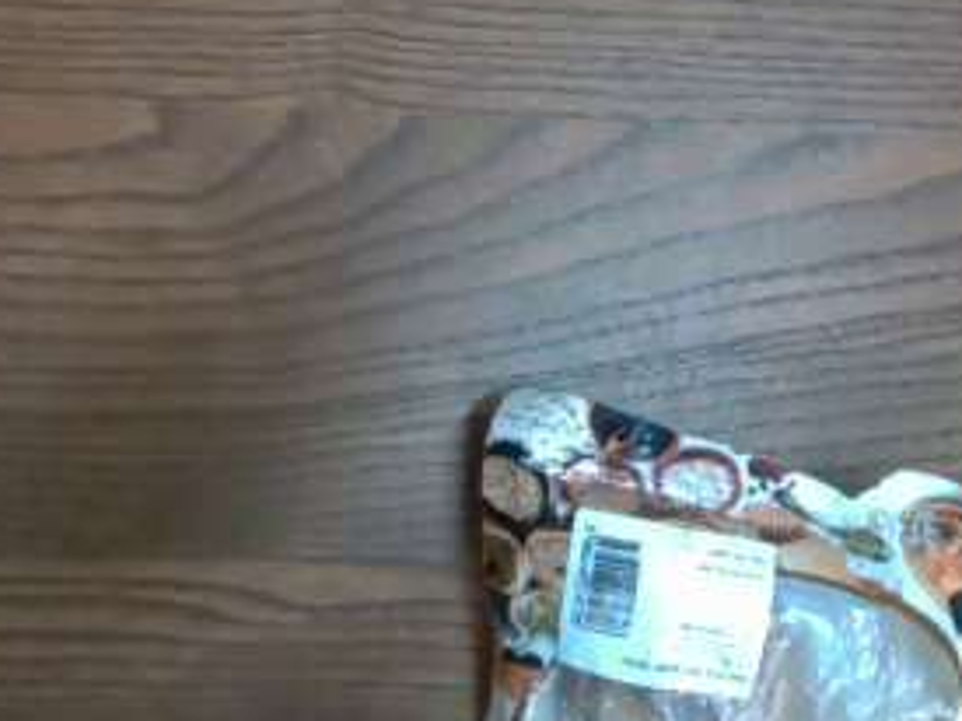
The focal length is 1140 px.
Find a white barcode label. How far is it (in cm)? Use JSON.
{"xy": [669, 586], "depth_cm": 27.0}
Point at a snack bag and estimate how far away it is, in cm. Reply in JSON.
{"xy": [746, 621], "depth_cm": 27.0}
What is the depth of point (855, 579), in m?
0.273
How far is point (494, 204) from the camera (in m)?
0.309
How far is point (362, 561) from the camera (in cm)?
31.0
